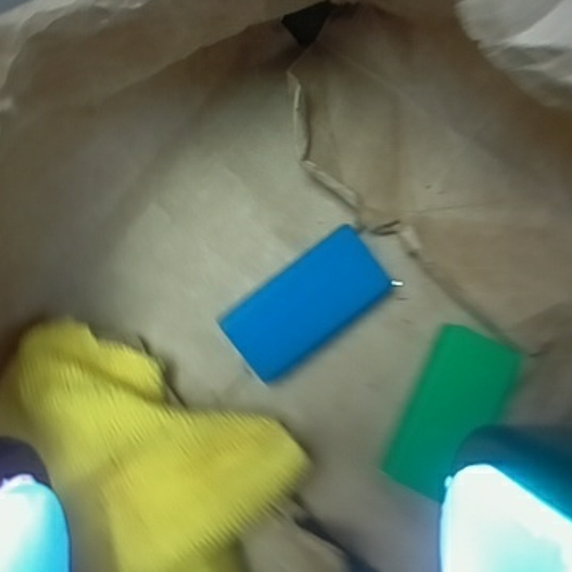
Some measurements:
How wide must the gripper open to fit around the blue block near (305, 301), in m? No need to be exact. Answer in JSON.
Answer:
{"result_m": 0.03}
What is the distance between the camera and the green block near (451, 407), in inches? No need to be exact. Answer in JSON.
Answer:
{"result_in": 7}
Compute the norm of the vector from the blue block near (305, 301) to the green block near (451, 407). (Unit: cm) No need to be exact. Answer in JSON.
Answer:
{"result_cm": 6}
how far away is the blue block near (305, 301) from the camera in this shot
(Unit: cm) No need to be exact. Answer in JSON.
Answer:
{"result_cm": 19}
